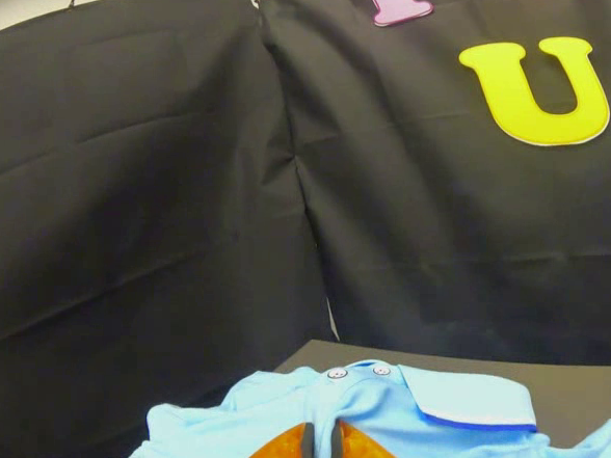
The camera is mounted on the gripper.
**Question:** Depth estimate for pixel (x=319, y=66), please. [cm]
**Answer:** 79.8

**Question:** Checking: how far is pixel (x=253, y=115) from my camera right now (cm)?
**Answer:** 78.3

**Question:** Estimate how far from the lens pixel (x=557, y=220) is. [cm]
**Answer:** 57.9

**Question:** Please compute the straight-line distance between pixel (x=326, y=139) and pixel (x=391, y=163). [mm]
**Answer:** 170

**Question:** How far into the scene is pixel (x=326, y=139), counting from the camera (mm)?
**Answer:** 812

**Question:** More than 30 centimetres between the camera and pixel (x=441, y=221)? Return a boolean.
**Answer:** True

